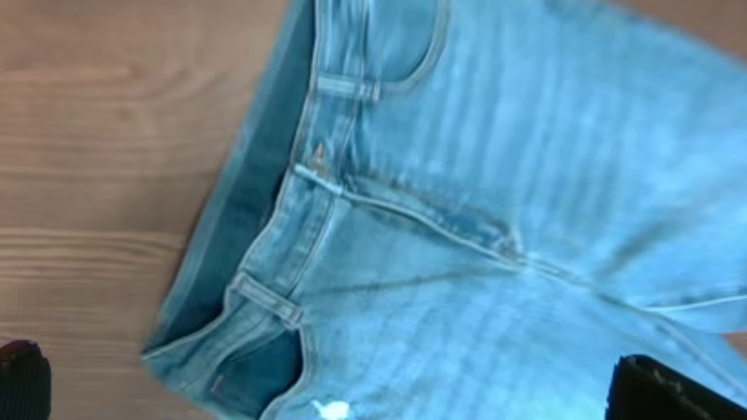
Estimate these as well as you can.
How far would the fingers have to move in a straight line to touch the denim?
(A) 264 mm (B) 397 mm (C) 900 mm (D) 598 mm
B

